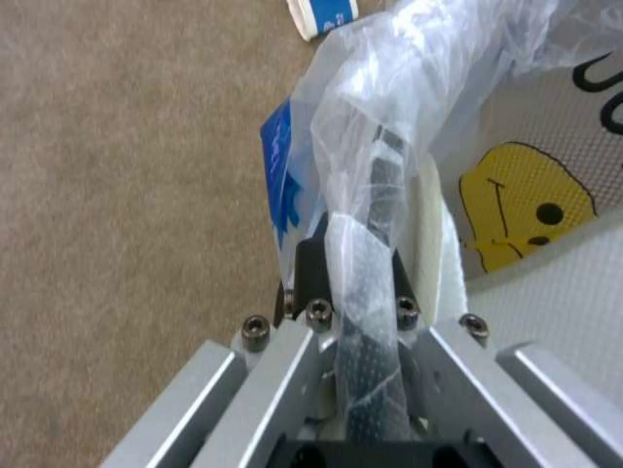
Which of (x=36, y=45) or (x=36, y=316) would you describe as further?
(x=36, y=45)

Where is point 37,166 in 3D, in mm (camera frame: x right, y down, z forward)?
(-352, -68, 402)

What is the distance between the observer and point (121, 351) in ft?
1.169

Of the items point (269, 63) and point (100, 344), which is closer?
point (100, 344)

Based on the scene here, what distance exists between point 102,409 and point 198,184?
226 mm

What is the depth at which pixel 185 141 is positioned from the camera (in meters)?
0.444

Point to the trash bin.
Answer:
[389,129]

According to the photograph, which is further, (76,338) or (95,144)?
(95,144)

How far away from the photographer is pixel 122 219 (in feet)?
1.311

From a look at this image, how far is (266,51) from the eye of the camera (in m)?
0.516

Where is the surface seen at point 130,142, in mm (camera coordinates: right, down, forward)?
(-247, -97, 431)

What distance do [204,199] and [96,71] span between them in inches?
8.82

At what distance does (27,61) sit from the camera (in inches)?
17.48

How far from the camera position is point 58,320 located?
0.355m

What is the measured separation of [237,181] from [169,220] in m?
0.097

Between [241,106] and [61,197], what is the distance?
0.822 ft

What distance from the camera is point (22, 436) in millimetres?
320

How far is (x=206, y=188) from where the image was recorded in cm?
42.9
